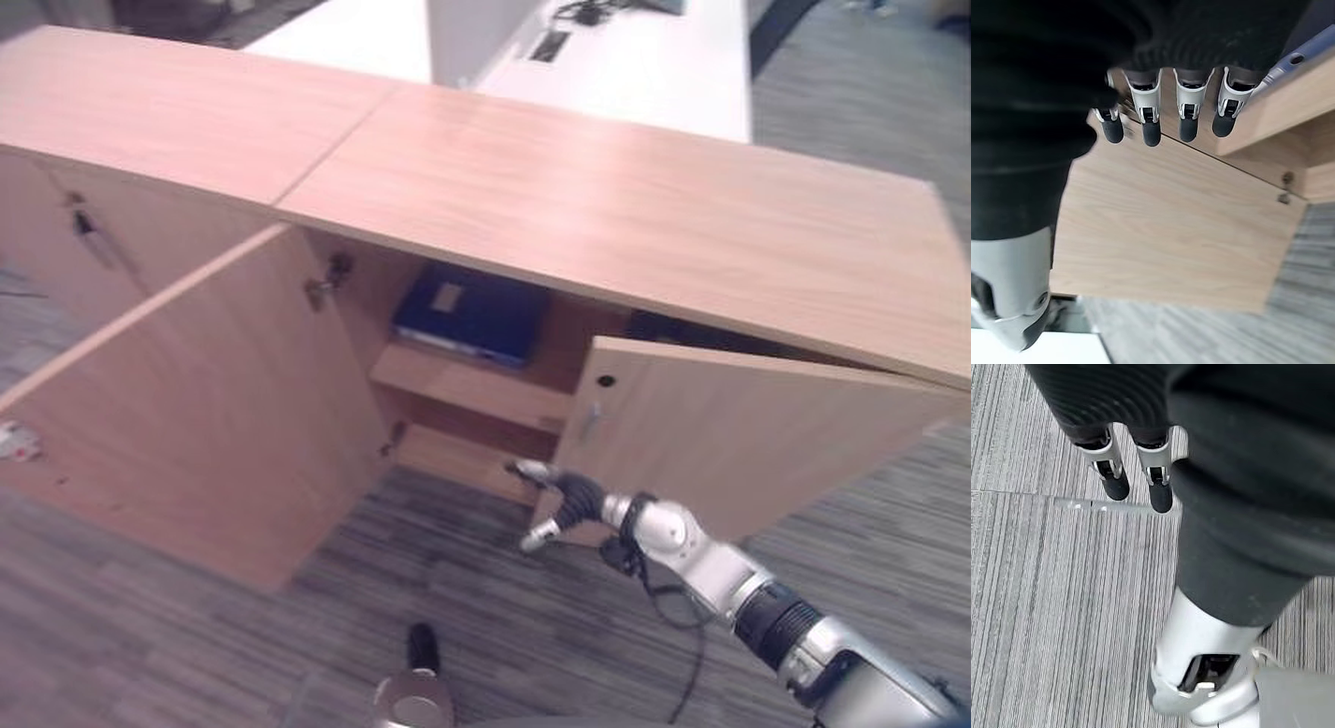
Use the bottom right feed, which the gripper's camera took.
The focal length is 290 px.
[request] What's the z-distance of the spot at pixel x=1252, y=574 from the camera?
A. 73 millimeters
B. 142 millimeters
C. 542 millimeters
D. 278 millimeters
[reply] A. 73 millimeters
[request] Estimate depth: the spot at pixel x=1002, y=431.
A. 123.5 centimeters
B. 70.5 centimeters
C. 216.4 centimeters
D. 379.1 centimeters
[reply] B. 70.5 centimeters
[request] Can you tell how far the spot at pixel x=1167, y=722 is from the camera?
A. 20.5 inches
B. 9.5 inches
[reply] A. 20.5 inches
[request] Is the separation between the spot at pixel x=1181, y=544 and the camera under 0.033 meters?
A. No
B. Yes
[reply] A. No
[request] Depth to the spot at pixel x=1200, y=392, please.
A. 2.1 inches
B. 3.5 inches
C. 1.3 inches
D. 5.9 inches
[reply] A. 2.1 inches
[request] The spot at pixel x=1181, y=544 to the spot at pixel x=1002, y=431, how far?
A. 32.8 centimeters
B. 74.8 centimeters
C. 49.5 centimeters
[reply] B. 74.8 centimeters
